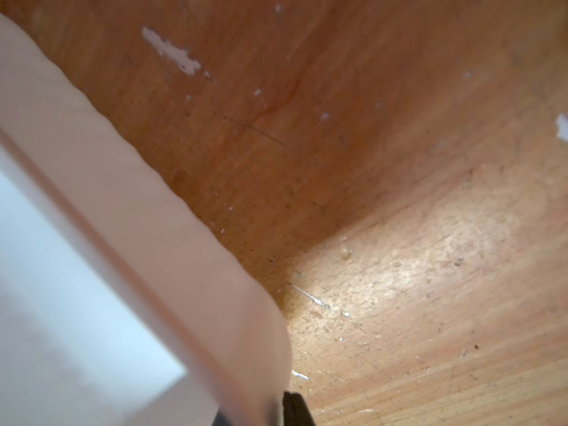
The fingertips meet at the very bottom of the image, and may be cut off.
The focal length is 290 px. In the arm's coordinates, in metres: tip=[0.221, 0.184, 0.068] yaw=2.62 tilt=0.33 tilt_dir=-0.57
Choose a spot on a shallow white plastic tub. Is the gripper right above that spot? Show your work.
Shallow white plastic tub: pixel (72, 325)
Spot straight below the gripper: (308, 306)
Error right in the image ≈ -0.142 m
Error up in the image ≈ -0.031 m
Image right, in the arm's axes = (cos(yaw), sin(yaw)) = (cos(2.62), sin(2.62)) = (-0.867, 0.498)
Image up, in the arm's axes = (-sin(yaw), cos(yaw)) = (-0.498, -0.867)
Move = error right × image right + error up × image up = -0.142 × (-0.867, 0.498) + (-0.031) × (-0.498, -0.867) = (0.139, -0.044) m
Target = tip + move = (0.221, 0.184) + (0.139, -0.044) = (0.360, 0.140) m
Distance to move = √(0.139² + (-0.044)²) = 0.146 m
Lined up (within 0.02 m)? 0.146 ≥ 0.02, so no
